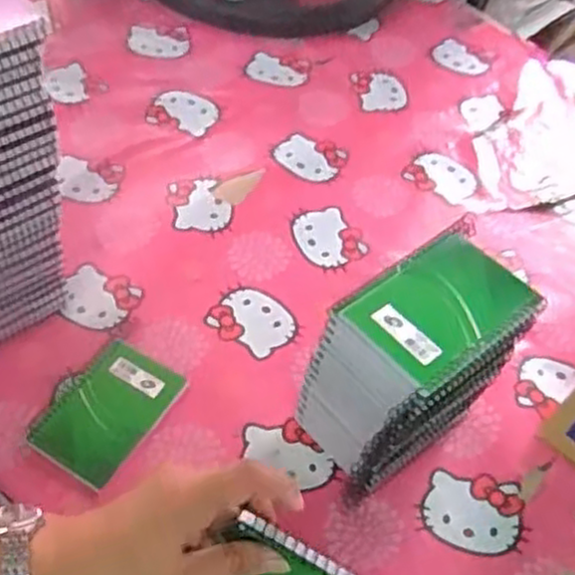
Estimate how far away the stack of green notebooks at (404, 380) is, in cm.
59.0
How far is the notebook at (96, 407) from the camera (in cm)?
65.1
